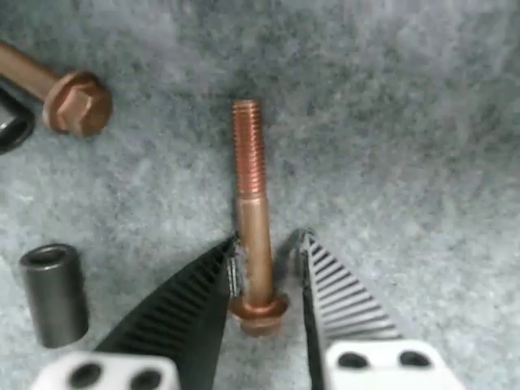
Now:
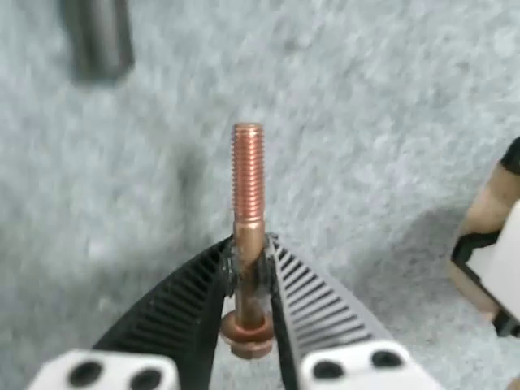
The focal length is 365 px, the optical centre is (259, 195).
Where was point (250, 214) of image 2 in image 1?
moved
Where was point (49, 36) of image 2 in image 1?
[12, 288]
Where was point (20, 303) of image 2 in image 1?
out of view
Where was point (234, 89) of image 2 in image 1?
hidden
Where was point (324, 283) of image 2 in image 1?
on the gripper
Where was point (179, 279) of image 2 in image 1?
on the gripper
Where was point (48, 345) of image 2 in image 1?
out of view
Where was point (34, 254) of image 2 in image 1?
out of view
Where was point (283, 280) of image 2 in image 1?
on the gripper
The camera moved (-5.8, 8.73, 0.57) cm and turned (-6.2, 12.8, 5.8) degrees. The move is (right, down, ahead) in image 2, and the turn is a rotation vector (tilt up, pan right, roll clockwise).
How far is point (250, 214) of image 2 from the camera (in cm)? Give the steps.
Same point in image 1: it moved, so can't triangulate
Estimated depth ~ 11.5 cm
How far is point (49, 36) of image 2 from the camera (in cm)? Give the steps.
Same point in image 1: (12, 288)
Lens distortion: small
With the camera's turn undone = (12, 288) rotated by (6.2, -12.8, -5.8) degrees = (-109, 294)
Disparity in y = 294 - 36 = 258 px
Pixels from centre = 294 - 195 = 99 px
Depth = (focal length * move down - pixels from centre * move ahead) / disparity = (365 * 8.73 - 99 * 0.57) / 258 = (3186.45 - 56.43) / 258 = 3130.02 / 258 = 12.1 cm
